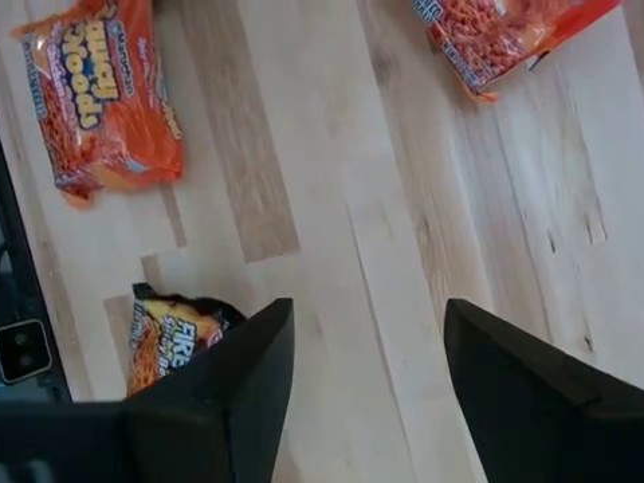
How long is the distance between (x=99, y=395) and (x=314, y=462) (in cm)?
19.1

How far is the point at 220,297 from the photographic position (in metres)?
0.35

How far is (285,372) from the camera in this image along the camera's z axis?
9.1 cm

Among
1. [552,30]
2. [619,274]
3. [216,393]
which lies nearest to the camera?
[216,393]

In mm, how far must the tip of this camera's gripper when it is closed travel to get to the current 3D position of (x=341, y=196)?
227

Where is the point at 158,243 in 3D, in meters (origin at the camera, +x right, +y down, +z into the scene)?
(-0.133, 0.002, 0.354)

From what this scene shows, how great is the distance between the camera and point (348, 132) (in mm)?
326

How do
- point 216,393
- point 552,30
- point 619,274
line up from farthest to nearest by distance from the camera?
point 619,274, point 552,30, point 216,393

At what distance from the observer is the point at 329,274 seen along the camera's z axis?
0.33 m

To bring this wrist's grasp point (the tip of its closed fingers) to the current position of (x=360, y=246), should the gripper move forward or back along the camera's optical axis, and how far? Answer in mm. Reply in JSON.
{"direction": "forward", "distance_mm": 221}

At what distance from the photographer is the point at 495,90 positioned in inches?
12.15

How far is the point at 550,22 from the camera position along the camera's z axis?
0.848 feet

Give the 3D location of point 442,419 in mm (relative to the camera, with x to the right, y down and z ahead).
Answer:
(92, 136, 327)

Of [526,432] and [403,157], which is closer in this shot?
[526,432]

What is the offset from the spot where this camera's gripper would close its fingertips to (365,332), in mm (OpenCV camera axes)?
(21, 51, 224)

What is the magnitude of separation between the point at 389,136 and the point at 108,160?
205 millimetres

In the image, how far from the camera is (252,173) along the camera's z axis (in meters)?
0.34

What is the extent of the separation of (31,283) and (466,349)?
0.40 m

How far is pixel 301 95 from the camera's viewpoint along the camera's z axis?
0.33 meters

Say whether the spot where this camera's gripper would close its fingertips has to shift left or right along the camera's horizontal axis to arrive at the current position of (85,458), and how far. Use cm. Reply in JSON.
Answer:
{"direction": "left", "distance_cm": 3.1}

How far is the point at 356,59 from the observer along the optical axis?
12.70 inches

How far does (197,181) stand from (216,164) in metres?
0.02

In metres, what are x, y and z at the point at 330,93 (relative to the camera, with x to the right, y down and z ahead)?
(0.007, -0.112, 0.327)

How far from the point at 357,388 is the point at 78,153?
0.896ft

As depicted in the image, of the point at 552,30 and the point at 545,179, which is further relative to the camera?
the point at 545,179

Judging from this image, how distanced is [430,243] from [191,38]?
0.804ft

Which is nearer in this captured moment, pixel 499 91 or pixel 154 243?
pixel 499 91
